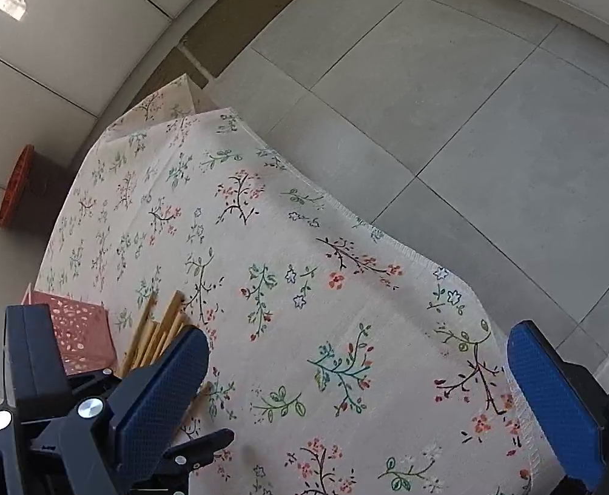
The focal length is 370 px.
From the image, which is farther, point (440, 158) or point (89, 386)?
point (440, 158)

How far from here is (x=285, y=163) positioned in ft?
1.12

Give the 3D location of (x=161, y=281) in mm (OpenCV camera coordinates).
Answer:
(-136, 33, 335)

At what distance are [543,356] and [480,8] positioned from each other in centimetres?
66.2

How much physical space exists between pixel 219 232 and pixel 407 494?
23.5 centimetres

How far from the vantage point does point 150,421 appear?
0.259 feet

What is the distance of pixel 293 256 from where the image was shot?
0.830 feet

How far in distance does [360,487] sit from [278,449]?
0.06 m

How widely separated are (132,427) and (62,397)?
3.42 inches

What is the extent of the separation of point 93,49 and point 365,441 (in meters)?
1.23

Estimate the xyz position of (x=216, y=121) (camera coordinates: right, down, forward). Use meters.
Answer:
(-0.099, -0.134, 0.382)

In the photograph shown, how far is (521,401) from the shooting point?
15.7 cm

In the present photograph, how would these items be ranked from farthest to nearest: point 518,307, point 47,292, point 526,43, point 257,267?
point 47,292
point 526,43
point 518,307
point 257,267

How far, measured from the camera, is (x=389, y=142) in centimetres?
54.3

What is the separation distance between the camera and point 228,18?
943 mm

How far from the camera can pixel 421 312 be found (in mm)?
214

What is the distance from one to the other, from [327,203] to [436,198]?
0.24 metres

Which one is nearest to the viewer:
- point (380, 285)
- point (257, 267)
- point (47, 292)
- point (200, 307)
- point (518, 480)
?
point (518, 480)

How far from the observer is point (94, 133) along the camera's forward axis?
1114 millimetres

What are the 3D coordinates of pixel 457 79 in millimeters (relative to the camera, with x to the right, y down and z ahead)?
(231, -260, 502)

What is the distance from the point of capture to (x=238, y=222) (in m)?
0.29

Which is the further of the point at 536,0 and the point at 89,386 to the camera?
the point at 536,0

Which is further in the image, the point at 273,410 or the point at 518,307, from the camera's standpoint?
the point at 518,307
